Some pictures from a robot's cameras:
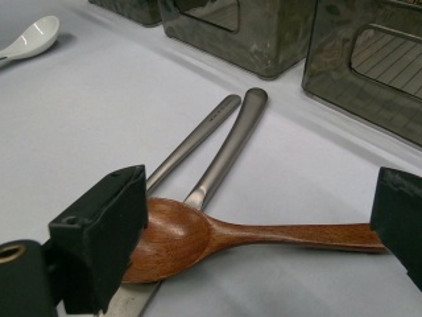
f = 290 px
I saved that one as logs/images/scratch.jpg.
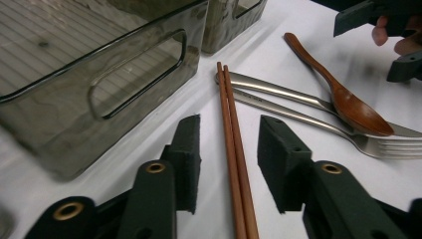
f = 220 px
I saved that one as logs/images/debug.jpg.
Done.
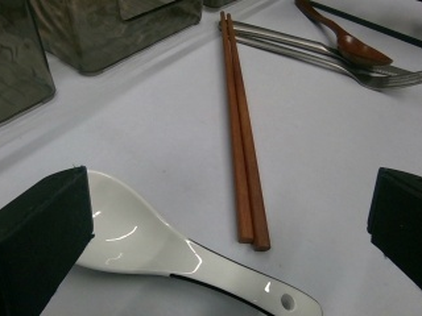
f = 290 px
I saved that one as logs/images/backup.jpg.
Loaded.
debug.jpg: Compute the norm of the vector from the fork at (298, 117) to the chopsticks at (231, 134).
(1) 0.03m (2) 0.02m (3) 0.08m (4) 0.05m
3

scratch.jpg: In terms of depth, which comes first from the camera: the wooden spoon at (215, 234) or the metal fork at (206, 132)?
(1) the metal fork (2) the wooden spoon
2

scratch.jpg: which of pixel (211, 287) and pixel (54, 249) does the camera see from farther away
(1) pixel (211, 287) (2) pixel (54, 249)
1

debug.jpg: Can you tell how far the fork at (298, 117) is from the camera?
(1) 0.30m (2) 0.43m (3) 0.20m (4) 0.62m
3

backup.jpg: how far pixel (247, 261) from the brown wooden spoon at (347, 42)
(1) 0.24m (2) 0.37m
1

